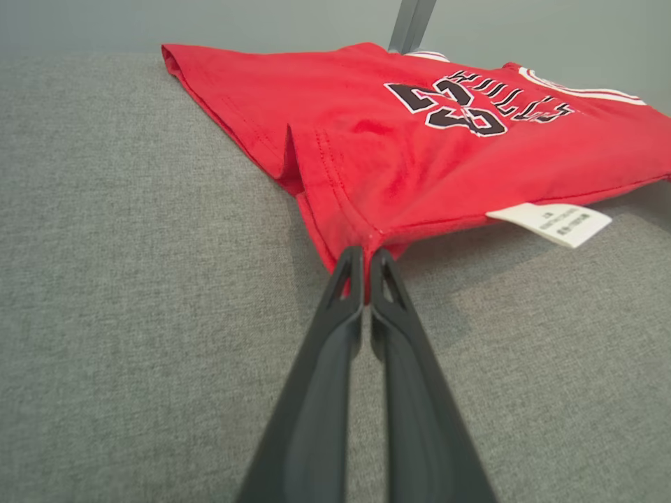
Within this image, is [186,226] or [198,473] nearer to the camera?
[198,473]

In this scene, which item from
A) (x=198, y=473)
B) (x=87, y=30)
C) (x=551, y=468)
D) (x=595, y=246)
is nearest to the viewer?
(x=198, y=473)

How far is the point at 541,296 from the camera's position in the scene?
0.180 meters

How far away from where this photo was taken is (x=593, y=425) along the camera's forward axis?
15.0cm

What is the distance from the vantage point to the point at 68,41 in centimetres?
40.2

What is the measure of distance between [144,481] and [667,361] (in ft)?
0.840

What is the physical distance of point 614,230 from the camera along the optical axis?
8.68 inches

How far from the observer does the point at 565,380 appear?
158 mm

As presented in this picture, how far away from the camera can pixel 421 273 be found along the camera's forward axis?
0.566 feet

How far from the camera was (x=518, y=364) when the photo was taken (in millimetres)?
158

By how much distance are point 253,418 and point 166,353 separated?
4.2cm

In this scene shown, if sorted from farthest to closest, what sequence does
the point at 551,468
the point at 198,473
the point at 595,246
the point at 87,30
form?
the point at 87,30 > the point at 595,246 > the point at 551,468 > the point at 198,473

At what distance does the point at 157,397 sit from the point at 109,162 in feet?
0.397

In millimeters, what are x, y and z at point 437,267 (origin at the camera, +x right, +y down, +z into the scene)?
(54, 8, 176)

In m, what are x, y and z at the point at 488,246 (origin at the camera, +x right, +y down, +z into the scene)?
(0.088, -0.003, 0.191)

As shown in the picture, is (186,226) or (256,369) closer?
(256,369)

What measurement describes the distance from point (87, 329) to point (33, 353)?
0.019m

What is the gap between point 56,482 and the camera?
4.33 inches

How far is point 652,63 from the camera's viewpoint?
2.421 feet

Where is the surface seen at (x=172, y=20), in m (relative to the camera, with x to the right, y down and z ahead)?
(-0.207, -0.294, 0.423)

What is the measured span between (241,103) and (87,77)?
9.4 cm

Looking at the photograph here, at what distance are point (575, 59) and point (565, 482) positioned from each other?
866 mm
